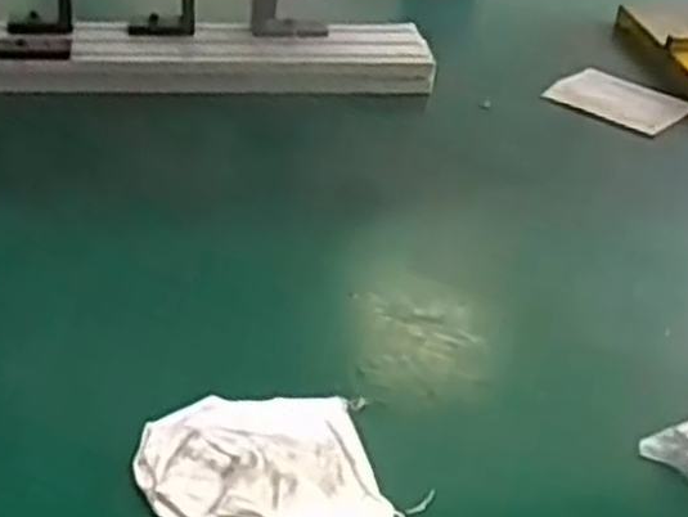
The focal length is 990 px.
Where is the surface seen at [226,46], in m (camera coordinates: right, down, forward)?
(-0.110, -0.200, 0.930)

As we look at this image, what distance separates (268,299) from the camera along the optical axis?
1032 mm

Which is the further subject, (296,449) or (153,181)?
(153,181)

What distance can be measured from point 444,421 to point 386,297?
0.475 ft

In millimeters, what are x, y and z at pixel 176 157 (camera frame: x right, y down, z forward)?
(-165, -100, 967)

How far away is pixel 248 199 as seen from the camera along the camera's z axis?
1007 millimetres

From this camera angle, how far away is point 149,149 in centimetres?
95.5

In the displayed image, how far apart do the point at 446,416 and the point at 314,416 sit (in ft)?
1.821

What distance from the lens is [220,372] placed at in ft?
3.378

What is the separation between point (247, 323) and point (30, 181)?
268mm

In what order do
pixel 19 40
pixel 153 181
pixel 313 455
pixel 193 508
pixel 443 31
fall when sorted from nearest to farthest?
pixel 193 508 → pixel 313 455 → pixel 19 40 → pixel 153 181 → pixel 443 31

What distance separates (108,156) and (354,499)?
560 mm

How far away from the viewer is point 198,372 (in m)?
1.022

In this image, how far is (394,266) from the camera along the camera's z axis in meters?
1.055

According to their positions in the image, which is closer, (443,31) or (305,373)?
(305,373)

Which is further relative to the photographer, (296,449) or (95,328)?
(95,328)

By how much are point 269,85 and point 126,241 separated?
8.26 inches

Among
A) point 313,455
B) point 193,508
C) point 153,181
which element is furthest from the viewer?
point 153,181

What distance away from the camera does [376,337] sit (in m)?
1.048

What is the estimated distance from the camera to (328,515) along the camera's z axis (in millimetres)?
464

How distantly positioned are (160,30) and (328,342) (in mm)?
368

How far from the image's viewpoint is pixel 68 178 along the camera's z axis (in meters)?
0.930

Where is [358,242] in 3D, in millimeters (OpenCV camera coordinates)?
(15, -17, 1046)
